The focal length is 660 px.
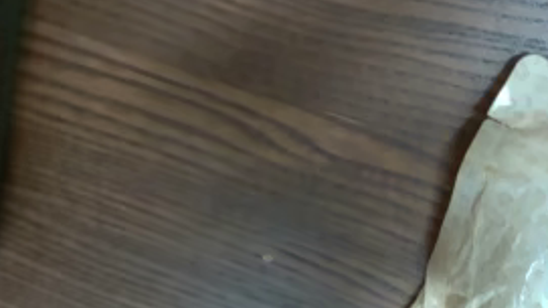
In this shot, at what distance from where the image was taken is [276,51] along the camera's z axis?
246mm

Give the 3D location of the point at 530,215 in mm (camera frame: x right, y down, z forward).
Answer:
(85, 20, 207)

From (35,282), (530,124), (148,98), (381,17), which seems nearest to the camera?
(530,124)

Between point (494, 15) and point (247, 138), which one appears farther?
point (247, 138)

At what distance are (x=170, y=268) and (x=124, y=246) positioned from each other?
20 millimetres

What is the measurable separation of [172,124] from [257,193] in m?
0.04

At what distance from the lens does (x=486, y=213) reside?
214mm

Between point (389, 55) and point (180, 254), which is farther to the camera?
point (180, 254)

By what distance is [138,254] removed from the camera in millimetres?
274

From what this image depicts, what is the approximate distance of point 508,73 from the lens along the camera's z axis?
0.23 m

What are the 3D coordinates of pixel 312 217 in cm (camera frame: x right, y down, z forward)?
(1.5, 2.5, 25.5)

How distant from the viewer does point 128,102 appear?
0.860 ft

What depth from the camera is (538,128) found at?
0.701 ft

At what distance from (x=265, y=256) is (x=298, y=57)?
7.8 cm

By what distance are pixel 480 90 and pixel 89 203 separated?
0.518 feet

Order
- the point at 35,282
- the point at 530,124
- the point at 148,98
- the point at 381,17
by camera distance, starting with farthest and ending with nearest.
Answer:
the point at 35,282 > the point at 148,98 > the point at 381,17 > the point at 530,124

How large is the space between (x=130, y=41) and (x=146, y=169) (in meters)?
0.05

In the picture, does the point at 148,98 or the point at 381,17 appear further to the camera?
the point at 148,98

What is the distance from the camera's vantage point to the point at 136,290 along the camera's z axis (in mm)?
278

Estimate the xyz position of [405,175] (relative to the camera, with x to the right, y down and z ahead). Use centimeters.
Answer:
(5.0, 0.8, 24.4)

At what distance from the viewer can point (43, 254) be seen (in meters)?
0.28

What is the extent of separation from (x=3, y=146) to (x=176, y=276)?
0.08m

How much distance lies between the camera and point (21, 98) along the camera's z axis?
0.27 meters
